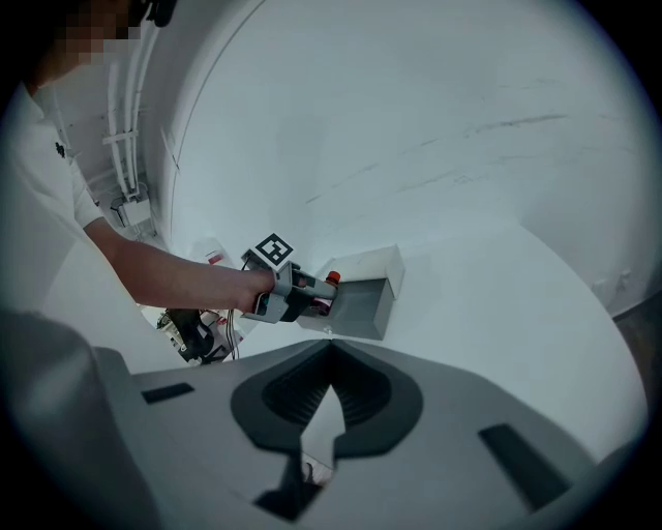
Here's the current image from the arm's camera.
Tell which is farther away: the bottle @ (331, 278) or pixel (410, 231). pixel (410, 231)
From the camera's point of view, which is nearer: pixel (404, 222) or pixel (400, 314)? pixel (400, 314)
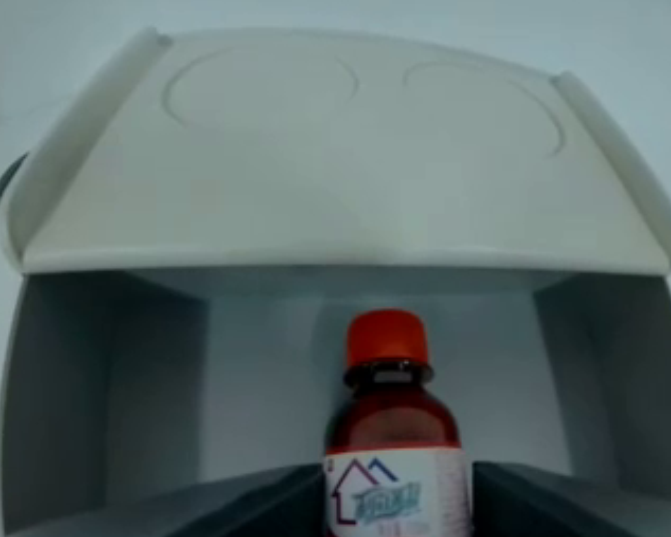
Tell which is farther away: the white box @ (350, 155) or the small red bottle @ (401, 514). white box
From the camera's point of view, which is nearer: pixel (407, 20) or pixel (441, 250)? pixel (441, 250)
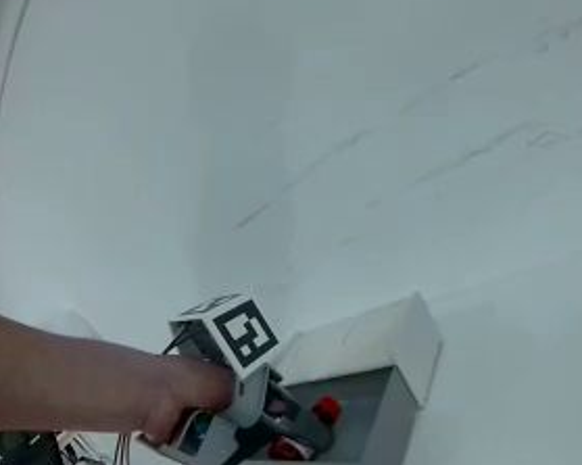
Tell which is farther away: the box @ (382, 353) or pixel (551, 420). box @ (382, 353)
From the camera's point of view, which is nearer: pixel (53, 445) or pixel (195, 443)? pixel (195, 443)
